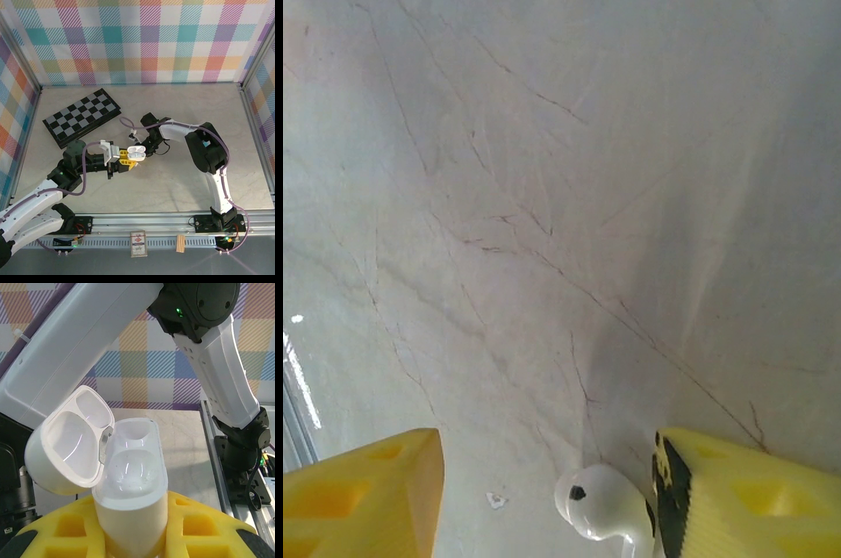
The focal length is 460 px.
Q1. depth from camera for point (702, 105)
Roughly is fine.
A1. 79 millimeters

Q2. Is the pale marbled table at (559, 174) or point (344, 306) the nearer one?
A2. the pale marbled table at (559, 174)

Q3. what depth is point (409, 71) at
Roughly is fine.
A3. 136 millimeters

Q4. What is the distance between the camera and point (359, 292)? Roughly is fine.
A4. 187 millimeters

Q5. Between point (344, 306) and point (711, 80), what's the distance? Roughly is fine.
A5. 180 millimeters

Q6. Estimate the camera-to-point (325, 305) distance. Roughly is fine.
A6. 217 millimeters

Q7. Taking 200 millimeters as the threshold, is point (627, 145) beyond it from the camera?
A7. no

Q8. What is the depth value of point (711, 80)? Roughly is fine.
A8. 77 millimeters

